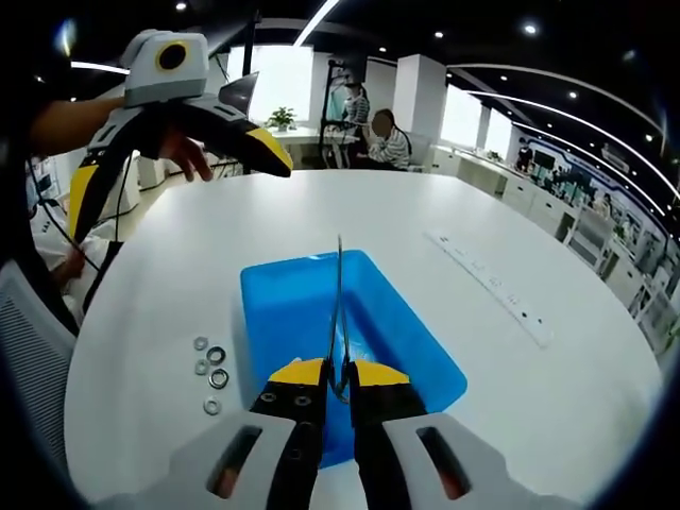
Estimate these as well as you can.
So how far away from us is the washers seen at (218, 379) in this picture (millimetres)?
About 147mm
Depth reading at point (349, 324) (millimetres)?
About 212mm
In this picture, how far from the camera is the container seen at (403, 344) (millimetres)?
About 170mm
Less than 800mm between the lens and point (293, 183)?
Yes
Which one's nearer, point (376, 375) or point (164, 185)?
Point (376, 375)
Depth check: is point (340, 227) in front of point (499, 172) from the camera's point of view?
Yes
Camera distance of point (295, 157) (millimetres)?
About 2595mm
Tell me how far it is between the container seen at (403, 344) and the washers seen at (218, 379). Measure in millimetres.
About 158mm
